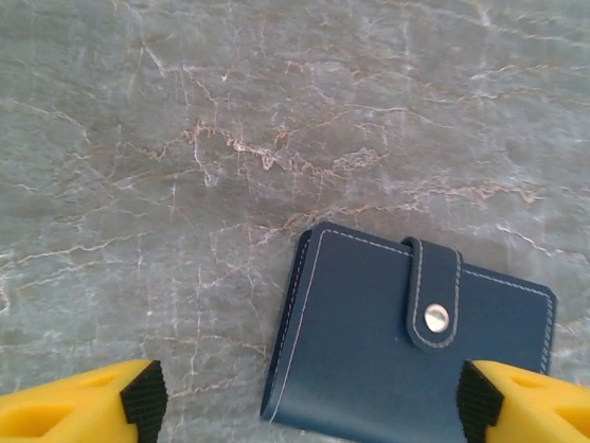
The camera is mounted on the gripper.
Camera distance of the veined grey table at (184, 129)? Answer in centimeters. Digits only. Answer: 17.5
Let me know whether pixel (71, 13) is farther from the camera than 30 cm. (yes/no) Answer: no
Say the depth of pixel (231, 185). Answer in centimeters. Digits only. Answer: 17.3
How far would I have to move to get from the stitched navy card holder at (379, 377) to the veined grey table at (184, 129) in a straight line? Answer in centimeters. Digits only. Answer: 12.4
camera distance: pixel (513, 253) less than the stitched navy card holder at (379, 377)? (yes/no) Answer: no
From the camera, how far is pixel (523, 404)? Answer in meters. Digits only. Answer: 0.068
